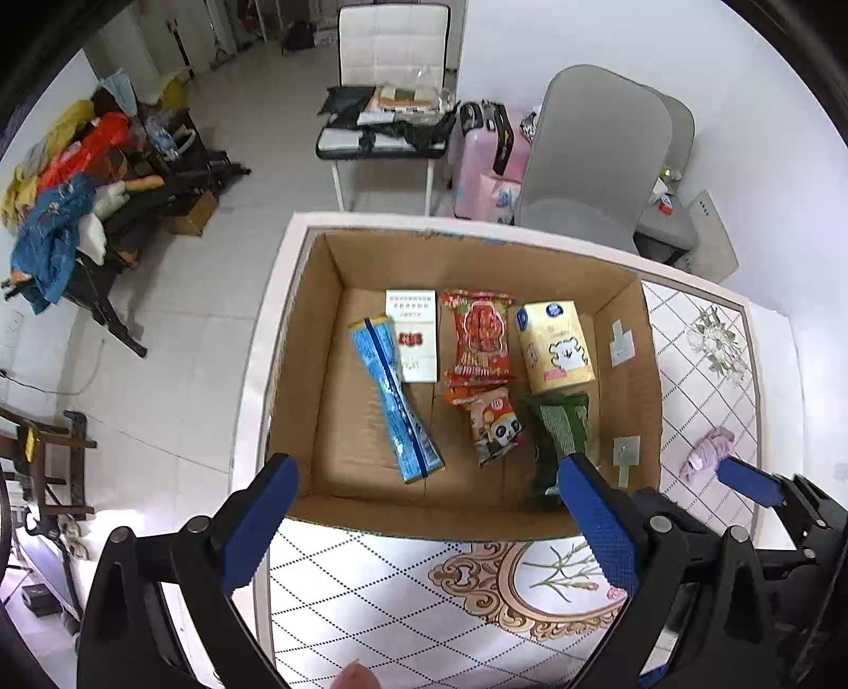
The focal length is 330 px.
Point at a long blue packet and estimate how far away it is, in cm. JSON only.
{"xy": [395, 406], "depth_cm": 30.4}
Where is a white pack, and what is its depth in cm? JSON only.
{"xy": [414, 334], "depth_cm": 34.4}
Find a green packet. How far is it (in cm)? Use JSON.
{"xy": [559, 432], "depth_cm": 28.7}
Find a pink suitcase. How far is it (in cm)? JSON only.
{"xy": [485, 165], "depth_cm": 87.9}
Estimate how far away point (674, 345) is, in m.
0.378
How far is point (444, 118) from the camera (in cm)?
83.1
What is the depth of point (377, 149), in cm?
84.7
